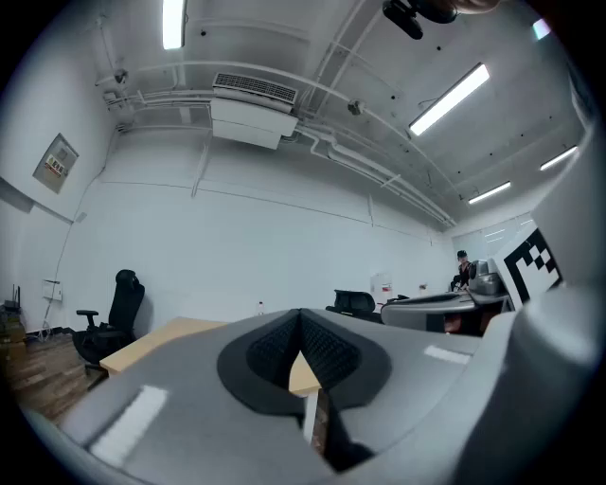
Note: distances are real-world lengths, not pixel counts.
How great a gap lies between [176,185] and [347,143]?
2.833 meters

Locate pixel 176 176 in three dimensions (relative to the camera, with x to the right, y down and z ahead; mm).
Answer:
(-1480, -746, 1285)

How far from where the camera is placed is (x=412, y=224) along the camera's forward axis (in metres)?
3.133

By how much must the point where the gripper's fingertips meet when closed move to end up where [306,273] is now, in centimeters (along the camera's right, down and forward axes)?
(4.7, 34.6, 154.4)

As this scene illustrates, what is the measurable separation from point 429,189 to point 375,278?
351.6 centimetres

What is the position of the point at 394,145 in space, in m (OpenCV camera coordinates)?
(1.967, -2.004, 2.389)

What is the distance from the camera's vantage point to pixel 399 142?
231.1 cm

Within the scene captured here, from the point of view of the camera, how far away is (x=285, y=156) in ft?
6.543

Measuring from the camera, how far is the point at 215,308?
1.185 meters

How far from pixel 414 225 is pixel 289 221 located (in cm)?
339.7

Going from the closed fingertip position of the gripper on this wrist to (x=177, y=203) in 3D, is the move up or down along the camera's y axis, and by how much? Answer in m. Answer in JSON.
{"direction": "up", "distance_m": 0.452}

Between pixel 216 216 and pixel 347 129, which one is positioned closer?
pixel 216 216

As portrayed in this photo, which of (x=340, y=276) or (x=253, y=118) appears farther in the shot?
(x=340, y=276)

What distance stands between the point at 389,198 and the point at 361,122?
5.724 feet

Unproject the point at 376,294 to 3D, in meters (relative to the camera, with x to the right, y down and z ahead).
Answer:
(1.102, 0.807, 1.891)

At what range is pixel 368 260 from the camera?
2.126 m

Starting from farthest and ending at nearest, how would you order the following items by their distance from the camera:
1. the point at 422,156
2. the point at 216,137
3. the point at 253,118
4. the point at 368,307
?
1. the point at 422,156
2. the point at 216,137
3. the point at 253,118
4. the point at 368,307

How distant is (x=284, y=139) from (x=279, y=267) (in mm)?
1695

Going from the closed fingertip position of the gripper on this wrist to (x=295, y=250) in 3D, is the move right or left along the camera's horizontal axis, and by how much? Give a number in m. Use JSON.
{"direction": "left", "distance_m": 0.077}

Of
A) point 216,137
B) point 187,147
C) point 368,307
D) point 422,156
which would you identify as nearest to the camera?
point 368,307

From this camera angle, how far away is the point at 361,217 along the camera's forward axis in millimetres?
2302

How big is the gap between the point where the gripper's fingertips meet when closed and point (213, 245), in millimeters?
1514

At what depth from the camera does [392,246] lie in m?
2.483

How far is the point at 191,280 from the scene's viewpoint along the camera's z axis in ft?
3.792

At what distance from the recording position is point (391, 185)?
2.224 meters

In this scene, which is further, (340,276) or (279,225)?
(340,276)

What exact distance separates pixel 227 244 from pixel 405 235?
135.50 inches
